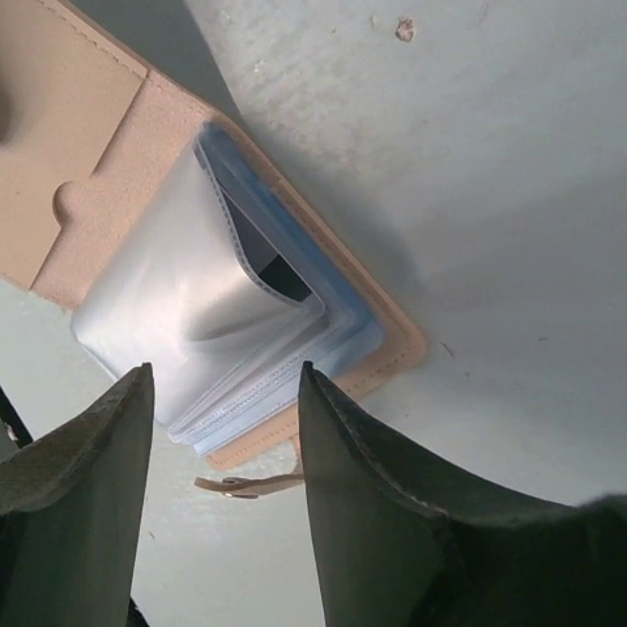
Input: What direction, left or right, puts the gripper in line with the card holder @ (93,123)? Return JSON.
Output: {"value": "left"}
